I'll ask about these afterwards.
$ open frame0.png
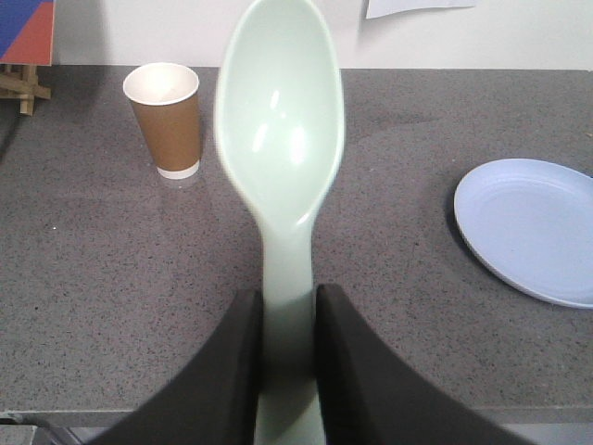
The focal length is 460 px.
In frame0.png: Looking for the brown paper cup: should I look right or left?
Left
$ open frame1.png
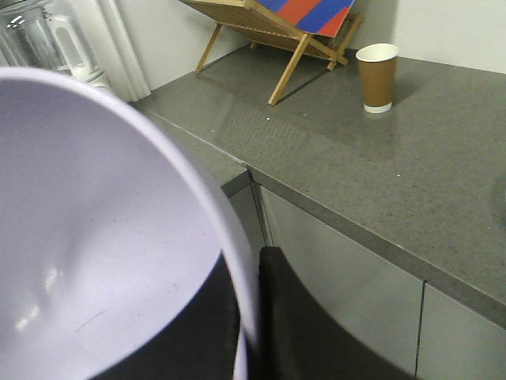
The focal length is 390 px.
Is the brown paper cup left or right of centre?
Right
